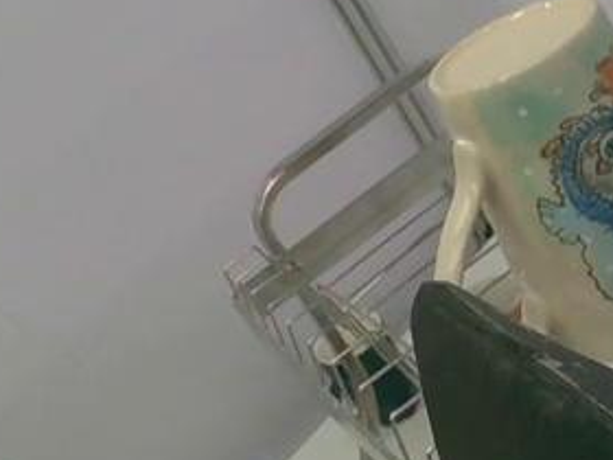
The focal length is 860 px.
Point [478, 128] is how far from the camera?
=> 36 centimetres
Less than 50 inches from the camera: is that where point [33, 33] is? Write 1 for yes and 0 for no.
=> 1
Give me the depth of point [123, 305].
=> 97 centimetres
